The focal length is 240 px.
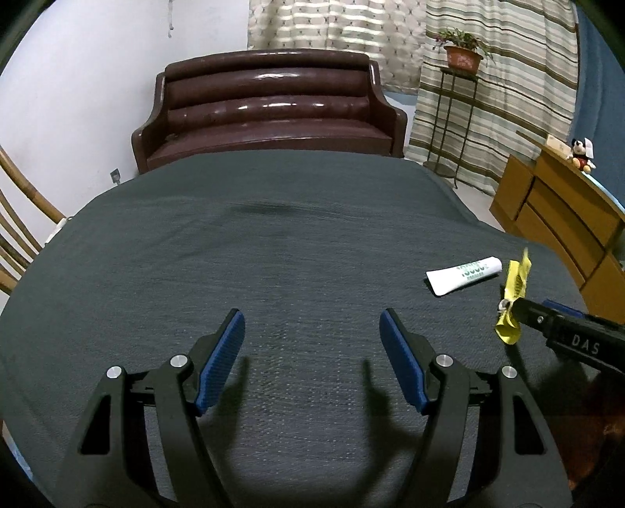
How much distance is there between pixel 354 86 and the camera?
162.8cm

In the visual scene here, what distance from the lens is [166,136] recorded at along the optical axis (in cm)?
138.0

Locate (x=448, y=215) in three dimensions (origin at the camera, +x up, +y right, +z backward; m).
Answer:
(0.055, 0.198, -0.311)

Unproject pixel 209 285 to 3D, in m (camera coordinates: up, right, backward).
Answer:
(-0.025, -0.081, -0.176)

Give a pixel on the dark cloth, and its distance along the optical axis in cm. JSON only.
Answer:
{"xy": [274, 254], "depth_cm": 20.4}

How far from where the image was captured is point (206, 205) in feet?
0.83

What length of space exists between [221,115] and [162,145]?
1.631 ft

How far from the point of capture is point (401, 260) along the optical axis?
204 millimetres

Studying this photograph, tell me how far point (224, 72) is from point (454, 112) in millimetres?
1838

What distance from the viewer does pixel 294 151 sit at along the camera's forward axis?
440mm

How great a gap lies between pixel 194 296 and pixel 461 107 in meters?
2.08

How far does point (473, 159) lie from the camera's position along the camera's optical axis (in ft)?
5.12

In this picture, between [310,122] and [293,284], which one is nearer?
[293,284]

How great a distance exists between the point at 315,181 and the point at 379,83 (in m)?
1.87

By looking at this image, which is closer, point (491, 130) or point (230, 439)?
point (230, 439)

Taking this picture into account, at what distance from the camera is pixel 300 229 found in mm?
230

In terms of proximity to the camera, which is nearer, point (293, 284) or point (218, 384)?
point (218, 384)

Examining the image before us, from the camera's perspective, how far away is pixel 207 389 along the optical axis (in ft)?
0.21
